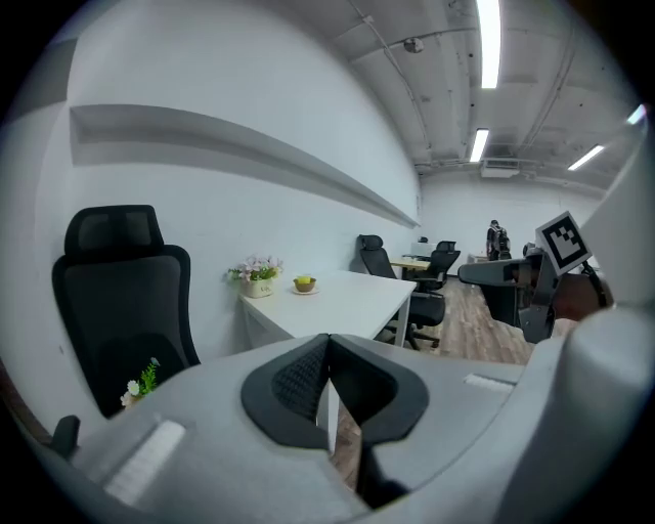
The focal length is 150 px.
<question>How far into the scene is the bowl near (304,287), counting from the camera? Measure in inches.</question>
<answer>Somewhere near 27.9 in.</answer>
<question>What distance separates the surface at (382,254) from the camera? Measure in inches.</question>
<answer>It's roughly 61.5 in from the lens.</answer>
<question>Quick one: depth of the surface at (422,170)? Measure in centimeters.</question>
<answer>The depth is 361.3 cm.</answer>
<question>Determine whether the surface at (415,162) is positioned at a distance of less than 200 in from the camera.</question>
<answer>Yes</answer>
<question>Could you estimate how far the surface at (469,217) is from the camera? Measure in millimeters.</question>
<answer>3259 mm from the camera.</answer>
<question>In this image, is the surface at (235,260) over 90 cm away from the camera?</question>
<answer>No</answer>
